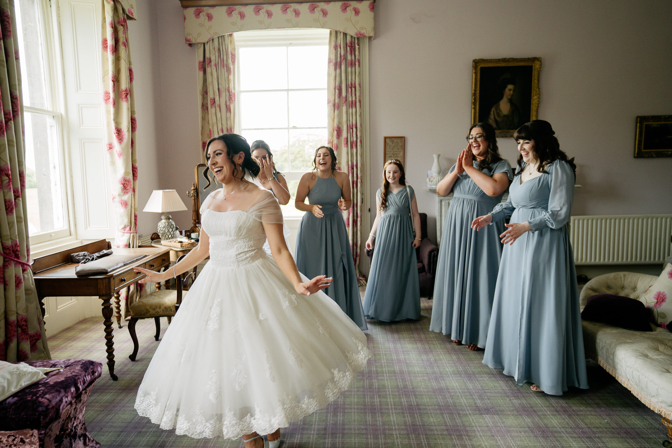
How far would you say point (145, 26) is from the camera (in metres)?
4.52

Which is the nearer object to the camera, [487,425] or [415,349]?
[487,425]

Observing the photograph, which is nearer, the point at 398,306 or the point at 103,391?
the point at 103,391

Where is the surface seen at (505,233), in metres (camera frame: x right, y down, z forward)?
(0.96, 0.05, 2.20)

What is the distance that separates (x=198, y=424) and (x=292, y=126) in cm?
425

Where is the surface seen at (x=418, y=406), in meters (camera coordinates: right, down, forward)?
(0.48, 1.06, 2.26)

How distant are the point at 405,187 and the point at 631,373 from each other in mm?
2085

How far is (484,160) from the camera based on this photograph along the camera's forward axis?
2803 millimetres

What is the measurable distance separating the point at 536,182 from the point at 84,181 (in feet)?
12.6

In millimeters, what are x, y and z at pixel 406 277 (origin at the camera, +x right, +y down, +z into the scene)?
(644, 490, 3590)

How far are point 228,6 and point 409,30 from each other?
2206 mm

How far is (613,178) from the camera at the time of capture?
4.91 metres

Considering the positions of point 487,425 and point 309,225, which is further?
point 309,225

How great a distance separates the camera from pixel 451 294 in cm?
304

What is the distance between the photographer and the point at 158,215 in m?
4.59

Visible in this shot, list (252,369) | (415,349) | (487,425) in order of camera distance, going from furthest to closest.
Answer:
(415,349), (487,425), (252,369)

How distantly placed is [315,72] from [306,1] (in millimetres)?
811

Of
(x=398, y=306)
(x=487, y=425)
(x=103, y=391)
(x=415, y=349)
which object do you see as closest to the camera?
(x=487, y=425)

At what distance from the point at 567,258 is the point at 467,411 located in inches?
41.4

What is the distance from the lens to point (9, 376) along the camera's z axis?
158 centimetres

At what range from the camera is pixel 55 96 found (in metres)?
3.58

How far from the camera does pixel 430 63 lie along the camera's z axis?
4.85 meters

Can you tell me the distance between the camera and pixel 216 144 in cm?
169
